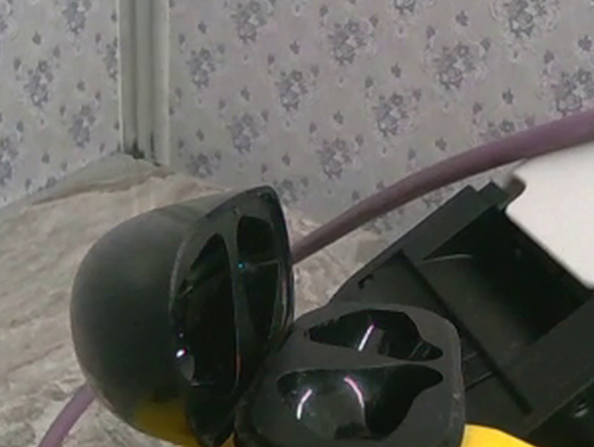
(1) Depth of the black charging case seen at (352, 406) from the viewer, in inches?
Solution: 2.9 inches
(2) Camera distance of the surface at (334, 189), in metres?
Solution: 0.871 metres
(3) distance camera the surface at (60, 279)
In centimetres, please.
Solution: 67.1 centimetres
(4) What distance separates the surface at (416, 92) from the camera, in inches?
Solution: 30.6 inches
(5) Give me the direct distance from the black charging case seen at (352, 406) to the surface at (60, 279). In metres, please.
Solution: 0.631 metres
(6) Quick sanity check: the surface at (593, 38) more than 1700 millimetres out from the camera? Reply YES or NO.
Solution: NO
